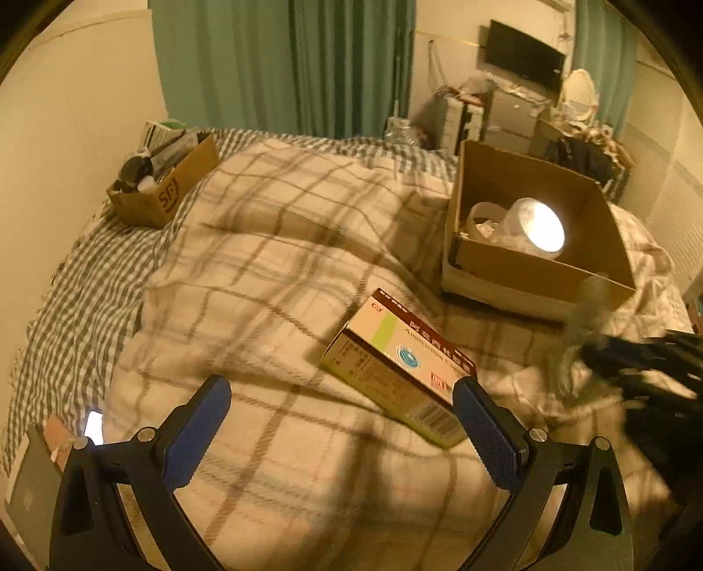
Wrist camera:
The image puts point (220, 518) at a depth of 3.4 inches.
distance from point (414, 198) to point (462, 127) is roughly 66.1 inches
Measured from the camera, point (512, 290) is 8.7 inches away.
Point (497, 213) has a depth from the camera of 12.0 inches.
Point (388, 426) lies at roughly 5.7 inches from the camera.
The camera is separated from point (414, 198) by 13.8 inches.
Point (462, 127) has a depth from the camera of 56.9 inches.
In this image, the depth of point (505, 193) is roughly 12.4 inches.
